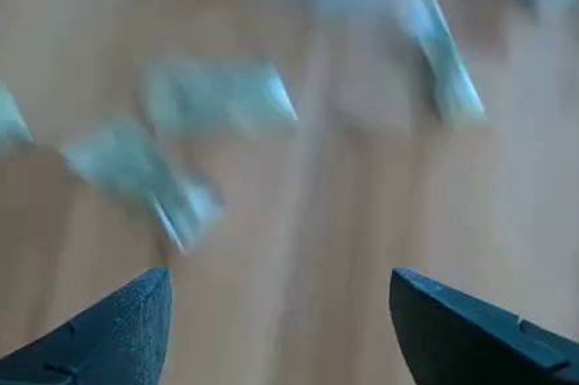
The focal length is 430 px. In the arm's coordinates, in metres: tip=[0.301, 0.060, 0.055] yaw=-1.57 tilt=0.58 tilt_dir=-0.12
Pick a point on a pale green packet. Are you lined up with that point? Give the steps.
Pale green packet: at (116, 161)
Spot straight below the gripper: (257, 292)
Offset right in the image ~ -0.060 m
Offset up in the image ~ 0.053 m
Image right, in the arm's axes = (cos(yaw), sin(yaw)) = (cos(-1.57), sin(-1.57)) = (0.001, -1.000)
Image up, in the arm's axes = (-sin(yaw), cos(yaw)) = (1.000, 0.001)
Move = offset right * image right + offset up * image up = -0.060 * (0.001, -1.000) + 0.053 * (1.000, 0.001) = (0.053, 0.060) m
New position = tip + move = (0.301, 0.060) + (0.053, 0.060) = (0.354, 0.120) m
Length of the move = sqrt(0.053**2 + 0.060**2) = 0.080 m
Lined up (within 0.02 m)? 0.080 >= 0.02, so no
